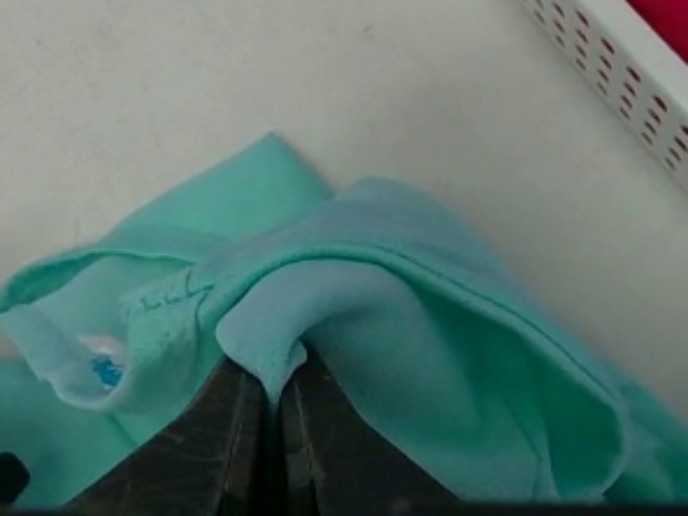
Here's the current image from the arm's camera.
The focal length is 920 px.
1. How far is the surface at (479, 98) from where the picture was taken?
13.1 inches.
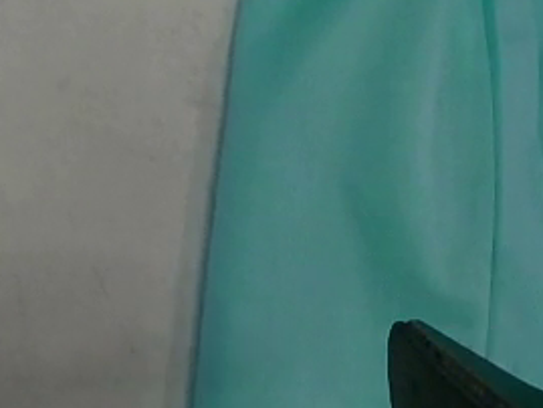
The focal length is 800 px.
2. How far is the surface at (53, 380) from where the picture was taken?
8.5 inches.
